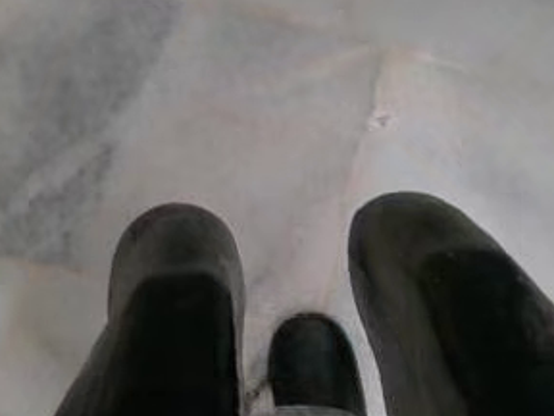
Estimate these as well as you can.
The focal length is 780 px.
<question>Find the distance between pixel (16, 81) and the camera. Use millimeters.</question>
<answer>672 millimeters</answer>
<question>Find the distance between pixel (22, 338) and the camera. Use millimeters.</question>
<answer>657 millimeters</answer>
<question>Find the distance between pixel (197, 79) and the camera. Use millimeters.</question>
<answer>669 millimeters</answer>
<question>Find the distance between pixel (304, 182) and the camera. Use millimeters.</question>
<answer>662 millimeters</answer>
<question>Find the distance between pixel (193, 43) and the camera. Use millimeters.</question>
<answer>671 millimeters</answer>
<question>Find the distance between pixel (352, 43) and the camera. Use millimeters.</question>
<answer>669 millimeters</answer>
